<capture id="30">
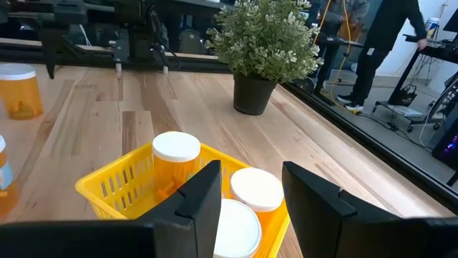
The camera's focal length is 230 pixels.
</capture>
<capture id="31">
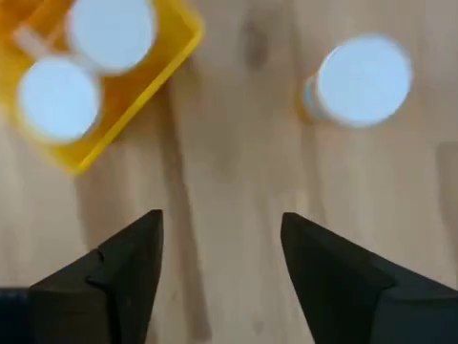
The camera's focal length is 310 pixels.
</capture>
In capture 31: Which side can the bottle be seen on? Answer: right
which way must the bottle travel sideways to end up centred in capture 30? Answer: right
